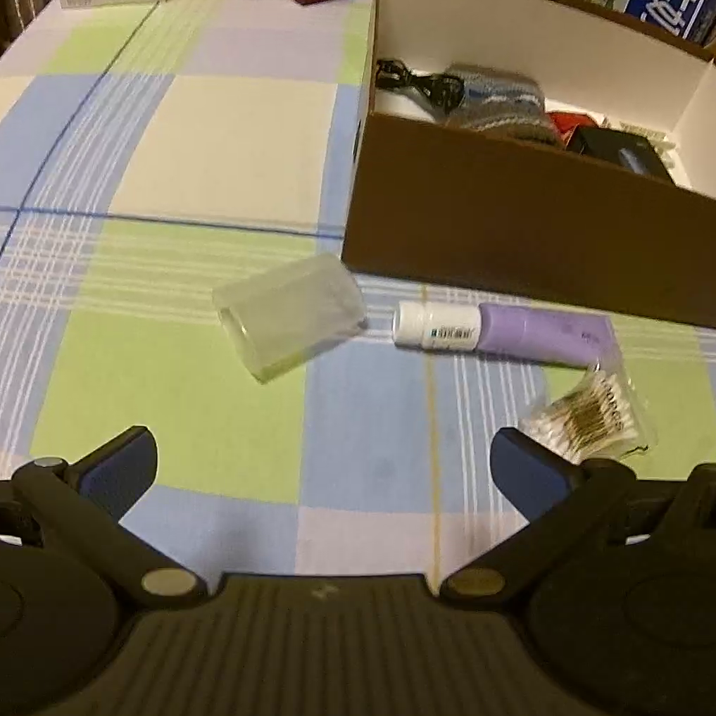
(1) Which direction, right or left, gets the purple tube over to the white cap at <434, 326>?
Solution: Left
(2) Is a finger opening of 4 cm wide enough for the white cap at <434, 326>?
Solution: Yes
